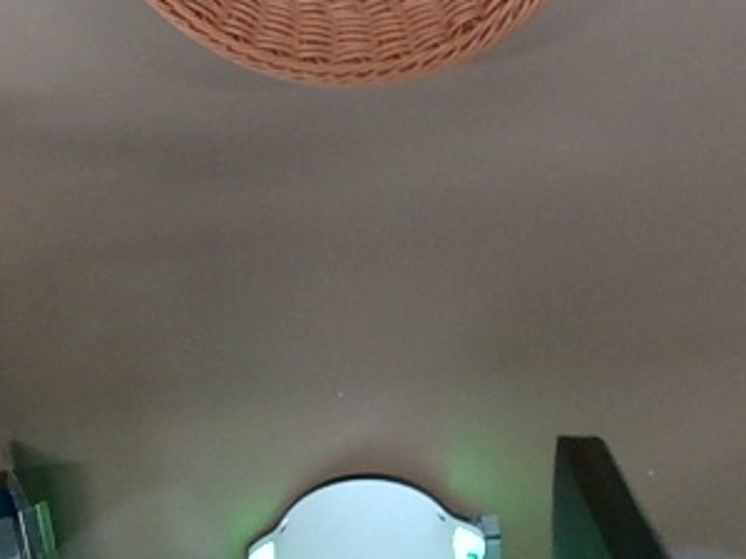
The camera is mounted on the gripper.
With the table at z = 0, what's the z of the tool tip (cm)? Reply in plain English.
The drop is 44.6 centimeters.
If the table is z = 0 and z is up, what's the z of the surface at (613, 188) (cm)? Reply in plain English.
Its height is 0.0 centimeters.
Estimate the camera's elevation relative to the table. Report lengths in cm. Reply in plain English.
It's 57.3 centimeters up.
